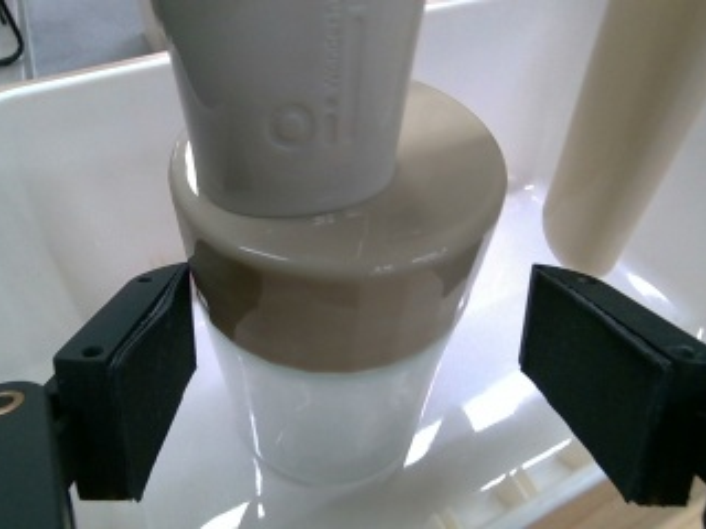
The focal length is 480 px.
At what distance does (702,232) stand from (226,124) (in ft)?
0.64

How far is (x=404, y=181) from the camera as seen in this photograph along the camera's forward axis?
3.20 inches

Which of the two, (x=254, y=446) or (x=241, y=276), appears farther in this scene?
(x=254, y=446)

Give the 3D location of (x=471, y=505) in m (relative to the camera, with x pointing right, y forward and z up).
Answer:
(0.036, 0.150, -0.074)

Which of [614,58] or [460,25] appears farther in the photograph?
[460,25]

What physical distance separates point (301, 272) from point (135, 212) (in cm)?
11.8

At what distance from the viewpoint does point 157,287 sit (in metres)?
0.08

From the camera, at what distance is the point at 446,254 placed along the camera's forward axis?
0.07 m

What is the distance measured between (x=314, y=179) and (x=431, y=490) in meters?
0.12

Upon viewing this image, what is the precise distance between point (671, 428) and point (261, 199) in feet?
0.21

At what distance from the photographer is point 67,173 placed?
0.468 feet

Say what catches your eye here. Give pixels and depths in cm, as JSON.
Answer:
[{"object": "taupe-capped bottle", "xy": [343, 331], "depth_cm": 7.9}]

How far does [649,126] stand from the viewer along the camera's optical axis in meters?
0.09

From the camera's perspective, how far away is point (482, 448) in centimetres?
16.1

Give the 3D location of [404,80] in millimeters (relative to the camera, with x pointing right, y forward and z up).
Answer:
(7, 70, 27)

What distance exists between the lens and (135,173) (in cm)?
15.6

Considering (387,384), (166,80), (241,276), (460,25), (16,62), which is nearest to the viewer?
(241,276)

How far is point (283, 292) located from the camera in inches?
2.88
